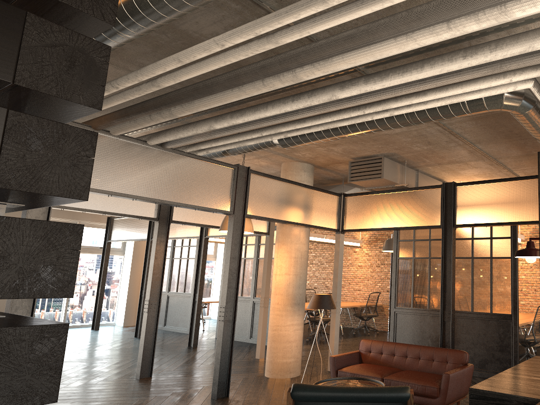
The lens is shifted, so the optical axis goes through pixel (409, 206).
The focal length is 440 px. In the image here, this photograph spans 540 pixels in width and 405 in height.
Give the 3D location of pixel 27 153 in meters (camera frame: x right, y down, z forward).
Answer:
(-1.41, -0.20, 1.62)

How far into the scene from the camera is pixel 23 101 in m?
1.77

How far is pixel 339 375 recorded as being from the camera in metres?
5.13

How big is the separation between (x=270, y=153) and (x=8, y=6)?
180 inches

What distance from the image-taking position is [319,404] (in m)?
2.54

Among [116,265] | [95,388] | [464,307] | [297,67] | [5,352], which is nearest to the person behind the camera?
[5,352]

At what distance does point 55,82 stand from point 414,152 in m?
4.46

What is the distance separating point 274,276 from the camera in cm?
639

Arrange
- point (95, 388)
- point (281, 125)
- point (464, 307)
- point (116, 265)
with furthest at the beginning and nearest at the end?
point (116, 265) > point (464, 307) > point (95, 388) > point (281, 125)

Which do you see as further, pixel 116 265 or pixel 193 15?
pixel 116 265

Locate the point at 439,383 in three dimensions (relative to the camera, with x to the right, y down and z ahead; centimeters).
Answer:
(32, 183, 455)

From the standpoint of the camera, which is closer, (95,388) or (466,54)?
(466,54)

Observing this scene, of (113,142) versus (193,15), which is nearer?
(193,15)

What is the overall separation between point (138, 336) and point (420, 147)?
7920 millimetres

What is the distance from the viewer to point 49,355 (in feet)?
5.39

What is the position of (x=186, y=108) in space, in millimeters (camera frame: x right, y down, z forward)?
(-1799, -797, 3546)

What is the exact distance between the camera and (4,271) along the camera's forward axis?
155 centimetres

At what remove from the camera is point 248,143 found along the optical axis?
447cm

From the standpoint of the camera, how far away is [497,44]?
2534 mm

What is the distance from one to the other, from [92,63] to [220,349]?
4.03 m

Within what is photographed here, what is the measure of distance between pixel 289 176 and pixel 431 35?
4611 millimetres

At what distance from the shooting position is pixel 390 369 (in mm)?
5084

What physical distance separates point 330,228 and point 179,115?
3.39 metres
